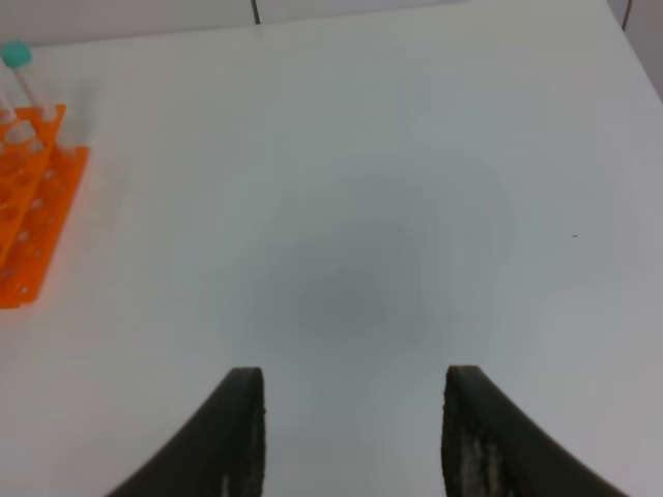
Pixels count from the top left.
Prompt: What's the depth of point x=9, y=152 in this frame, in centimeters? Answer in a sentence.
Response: It's roughly 48.8 centimeters from the lens.

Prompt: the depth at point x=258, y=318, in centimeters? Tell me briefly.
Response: Close to 44.9 centimeters.

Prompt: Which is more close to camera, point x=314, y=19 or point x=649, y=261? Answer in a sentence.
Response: Point x=649, y=261 sits closer.

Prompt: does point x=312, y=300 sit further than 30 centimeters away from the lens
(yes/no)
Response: yes

